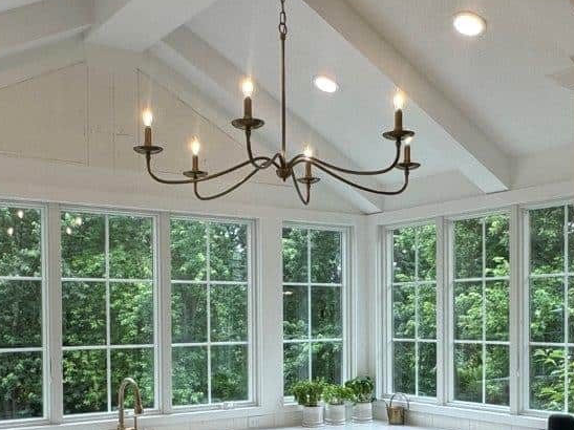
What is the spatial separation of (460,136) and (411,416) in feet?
6.10

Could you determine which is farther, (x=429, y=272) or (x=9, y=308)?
(x=429, y=272)

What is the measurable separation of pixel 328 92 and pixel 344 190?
943 mm

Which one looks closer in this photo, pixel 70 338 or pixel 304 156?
pixel 304 156

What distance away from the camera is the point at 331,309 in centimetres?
537

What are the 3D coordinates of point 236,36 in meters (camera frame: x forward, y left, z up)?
(4.30, 0.27, 0.93)

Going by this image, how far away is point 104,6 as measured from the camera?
13.0ft

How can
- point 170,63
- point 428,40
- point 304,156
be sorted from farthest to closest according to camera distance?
point 170,63 → point 428,40 → point 304,156

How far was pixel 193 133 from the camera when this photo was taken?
15.4 ft

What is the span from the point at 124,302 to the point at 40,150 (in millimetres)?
947

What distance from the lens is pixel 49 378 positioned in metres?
4.09

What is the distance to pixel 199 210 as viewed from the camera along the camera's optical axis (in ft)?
15.5

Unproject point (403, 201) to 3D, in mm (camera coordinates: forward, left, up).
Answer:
(5184, -760, 72)

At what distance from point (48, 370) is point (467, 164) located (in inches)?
101

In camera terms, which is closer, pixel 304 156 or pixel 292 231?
pixel 304 156

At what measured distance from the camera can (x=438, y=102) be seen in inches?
165

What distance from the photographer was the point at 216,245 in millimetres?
4859

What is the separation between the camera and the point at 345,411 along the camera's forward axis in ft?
16.4

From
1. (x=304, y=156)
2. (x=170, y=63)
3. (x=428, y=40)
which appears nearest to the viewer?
(x=304, y=156)

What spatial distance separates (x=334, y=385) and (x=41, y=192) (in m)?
2.30

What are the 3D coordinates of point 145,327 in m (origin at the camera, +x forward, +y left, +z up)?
(4.51, 0.83, -0.66)

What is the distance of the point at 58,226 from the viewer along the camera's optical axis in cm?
423

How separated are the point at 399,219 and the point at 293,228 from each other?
70 cm
